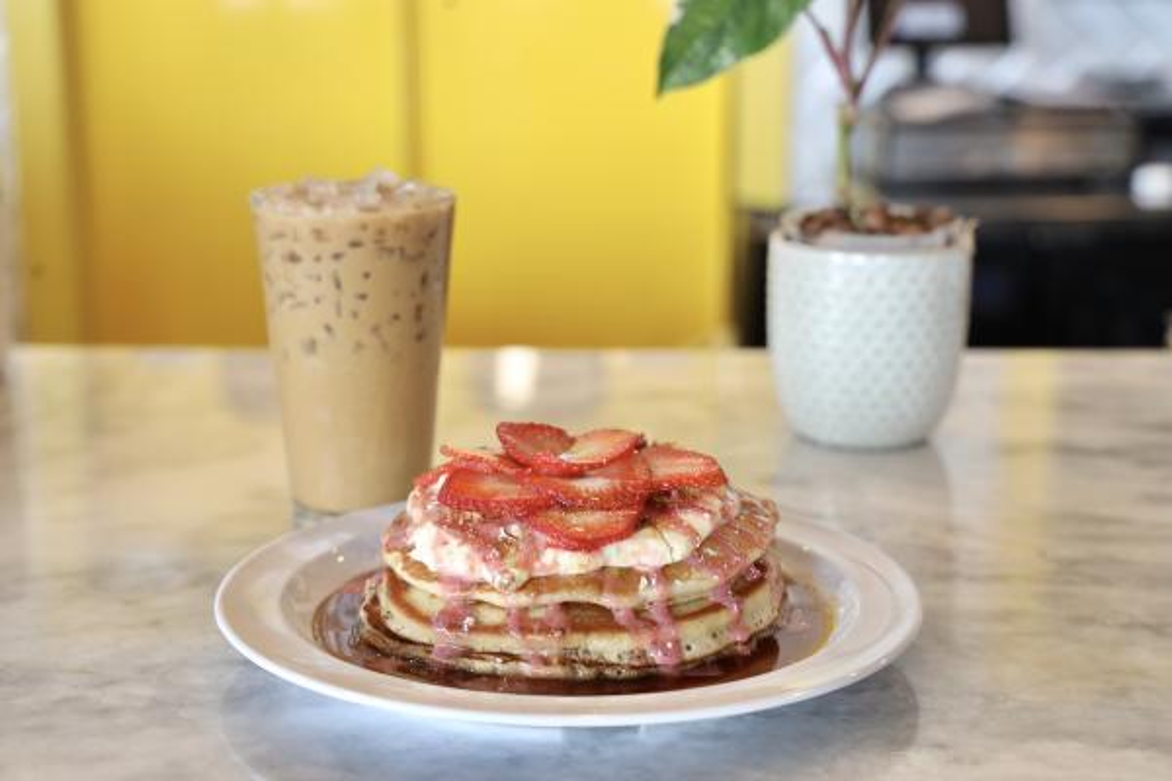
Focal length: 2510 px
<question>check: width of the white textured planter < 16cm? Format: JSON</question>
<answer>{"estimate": true}</answer>
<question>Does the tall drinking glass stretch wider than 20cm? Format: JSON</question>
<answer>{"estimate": false}</answer>
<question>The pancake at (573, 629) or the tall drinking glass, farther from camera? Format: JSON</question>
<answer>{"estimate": "tall drinking glass"}</answer>
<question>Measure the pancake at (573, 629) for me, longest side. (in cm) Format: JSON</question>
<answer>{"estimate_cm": 15.5}</answer>
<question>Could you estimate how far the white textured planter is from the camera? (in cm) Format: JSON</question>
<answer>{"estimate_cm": 129.9}</answer>
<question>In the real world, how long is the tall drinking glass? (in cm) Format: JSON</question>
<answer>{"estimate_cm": 15.0}</answer>
